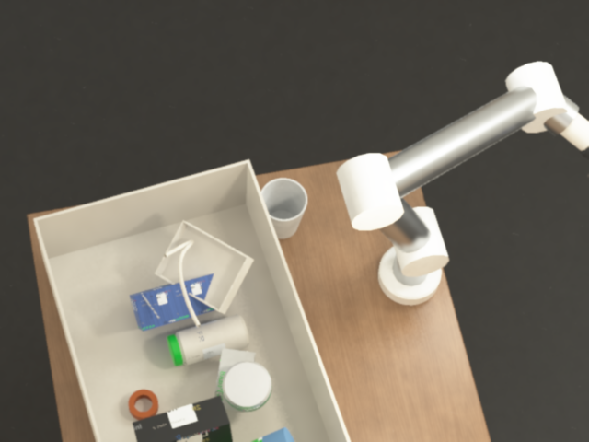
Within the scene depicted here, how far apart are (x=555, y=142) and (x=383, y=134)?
16.83 inches

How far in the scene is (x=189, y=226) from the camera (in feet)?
9.54

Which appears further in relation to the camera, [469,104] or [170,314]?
[469,104]

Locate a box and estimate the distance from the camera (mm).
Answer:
(170,303), 2849 mm

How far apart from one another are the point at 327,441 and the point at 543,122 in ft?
2.26

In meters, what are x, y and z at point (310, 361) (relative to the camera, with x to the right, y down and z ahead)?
(0.028, 0.247, 2.823)

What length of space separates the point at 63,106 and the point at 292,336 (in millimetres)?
1274

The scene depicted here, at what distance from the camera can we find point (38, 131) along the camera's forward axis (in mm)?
3934

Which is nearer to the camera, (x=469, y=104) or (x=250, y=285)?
(x=250, y=285)

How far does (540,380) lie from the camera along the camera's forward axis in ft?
12.16

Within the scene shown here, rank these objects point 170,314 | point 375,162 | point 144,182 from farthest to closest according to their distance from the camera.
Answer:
point 144,182
point 170,314
point 375,162

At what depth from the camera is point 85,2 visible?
13.455ft

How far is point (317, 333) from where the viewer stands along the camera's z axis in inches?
116.02

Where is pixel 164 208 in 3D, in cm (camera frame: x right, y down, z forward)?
(-24.0, -2.3, 295.7)

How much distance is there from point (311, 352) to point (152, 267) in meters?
0.38

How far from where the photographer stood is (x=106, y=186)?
12.717ft

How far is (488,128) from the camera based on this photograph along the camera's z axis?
2.76 m

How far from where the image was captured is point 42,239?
9.546ft
